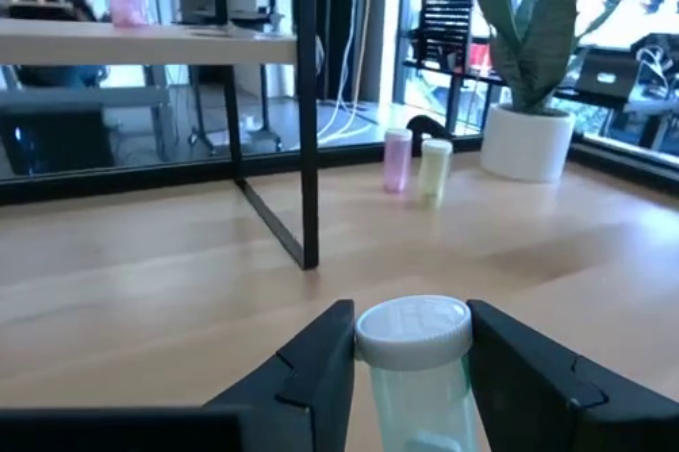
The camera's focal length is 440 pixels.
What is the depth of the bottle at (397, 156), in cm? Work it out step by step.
Physical span ≈ 6.5 cm
Opposite edges: (396, 193), (398, 129)
Span in pixels = √((398 - 396)² + (193 - 129)²) = 64 px
Depth = focal length · physical span / span in pixels = 440 · 6.5 / 64 = 44.7 cm
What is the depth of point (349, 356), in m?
0.09
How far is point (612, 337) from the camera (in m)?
0.26
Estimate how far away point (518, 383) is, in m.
0.07
